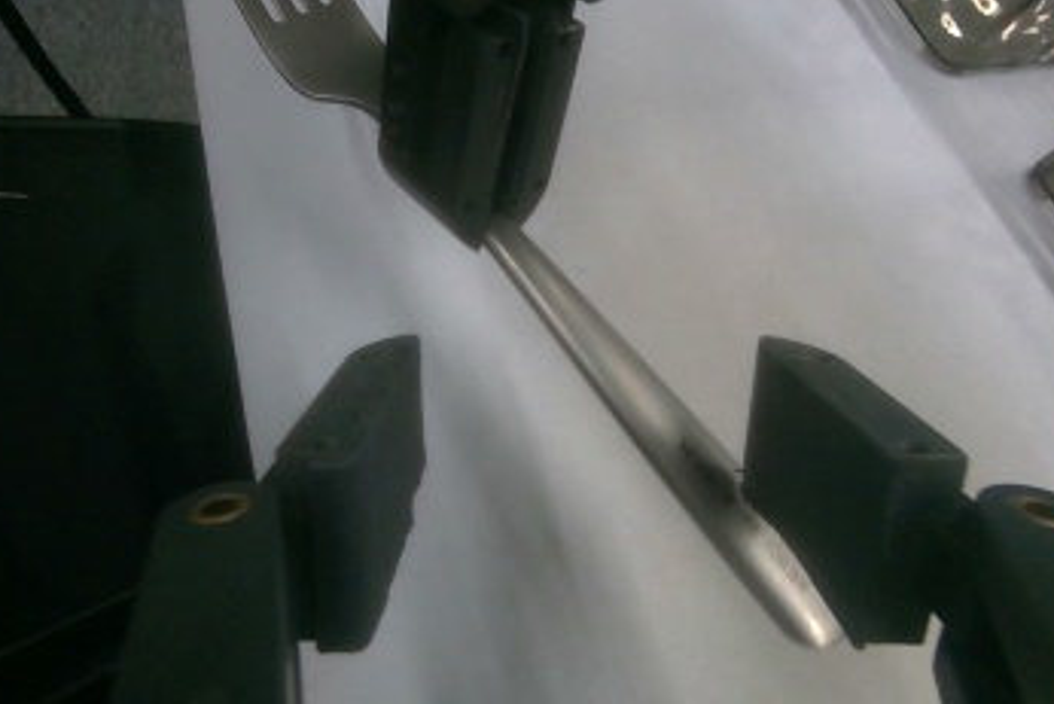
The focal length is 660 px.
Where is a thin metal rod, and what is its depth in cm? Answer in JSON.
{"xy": [686, 452], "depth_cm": 9.1}
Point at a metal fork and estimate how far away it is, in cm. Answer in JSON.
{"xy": [318, 41], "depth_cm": 13.6}
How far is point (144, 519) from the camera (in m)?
0.188
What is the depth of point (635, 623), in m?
0.143
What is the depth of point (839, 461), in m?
0.076
